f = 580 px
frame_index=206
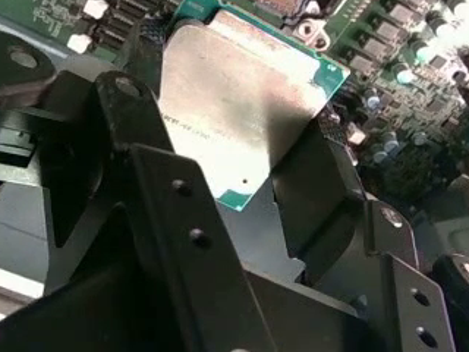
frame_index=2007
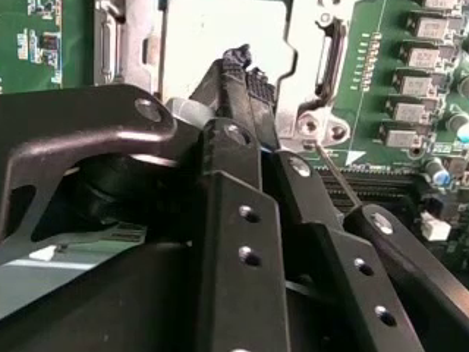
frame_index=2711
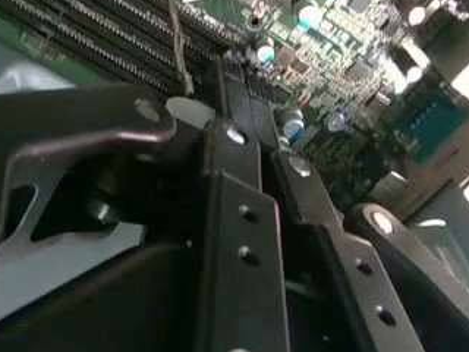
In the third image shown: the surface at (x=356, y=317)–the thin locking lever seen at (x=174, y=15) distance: 137mm
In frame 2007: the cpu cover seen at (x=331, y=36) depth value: 194mm
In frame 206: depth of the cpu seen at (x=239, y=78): 146mm
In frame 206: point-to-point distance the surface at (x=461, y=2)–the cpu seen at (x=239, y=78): 173mm
